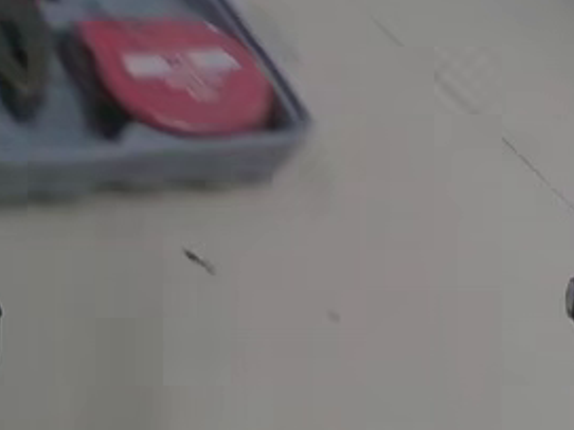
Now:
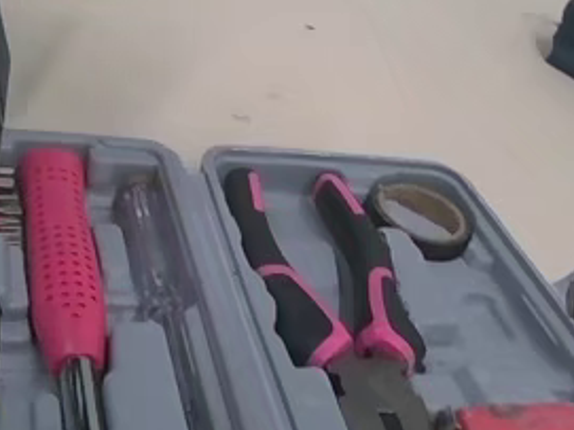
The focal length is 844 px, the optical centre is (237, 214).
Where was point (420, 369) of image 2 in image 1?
out of view
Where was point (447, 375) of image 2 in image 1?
[78, 5]
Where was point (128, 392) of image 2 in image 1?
out of view
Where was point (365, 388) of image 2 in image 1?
out of view
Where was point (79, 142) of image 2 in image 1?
out of view
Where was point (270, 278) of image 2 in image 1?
out of view
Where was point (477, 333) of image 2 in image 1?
out of view
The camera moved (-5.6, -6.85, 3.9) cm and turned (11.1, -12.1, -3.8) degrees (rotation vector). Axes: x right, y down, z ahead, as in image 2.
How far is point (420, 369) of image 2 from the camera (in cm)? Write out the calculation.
Match in image 1: out of view, so can't triangulate
Estimated depth ≈ 27.8 cm
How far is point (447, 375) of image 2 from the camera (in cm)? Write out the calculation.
Match in image 1: (78, 5)
Lens distortion: small
Corrected for the turn = (78, 5) rotated by (-11.1, 12.1, 3.8) degrees = (269, 171)
Disparity in y = 171 − 375 = -204 px
Pixels from centre = 171 − 214 = -43 px
Depth = (focal length × move down − pixels from centre × move ahead) ÷ disparity = (844 × (-6.85) − (-43) × 3.9) ÷ (-204) = (-5781.4 − (-167.7)) ÷ (-204) = -5613.7 ÷ (-204) = 27.5 cm
